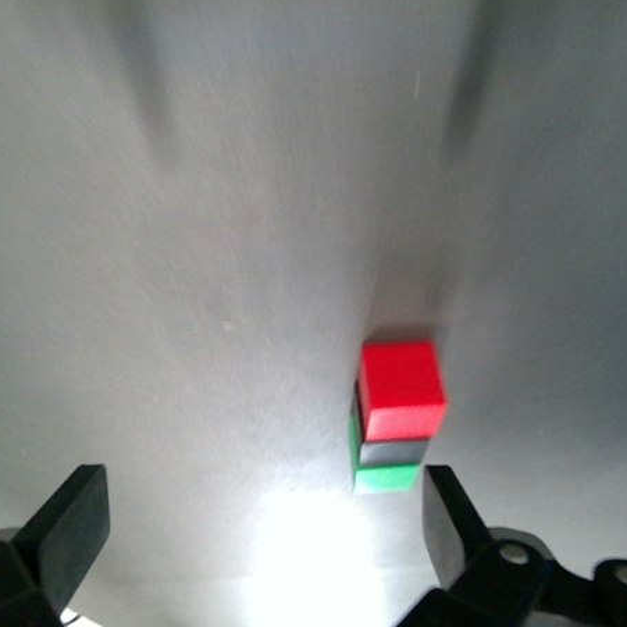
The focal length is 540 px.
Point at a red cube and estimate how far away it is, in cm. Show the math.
Position in the image: (399, 376)
Edges: (399, 343), (406, 439)
Size in pixels = sqrt((406 - 399)^2 + (439 - 343)^2) = 96 px
Real size ≈ 4.6 cm
Distance from the camera = focal length * real size / size in pixels = 540 * 4.6 / 96 = 25.9 cm
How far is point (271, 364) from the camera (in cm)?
27.0
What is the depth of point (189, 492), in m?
0.391
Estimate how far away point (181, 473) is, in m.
0.364
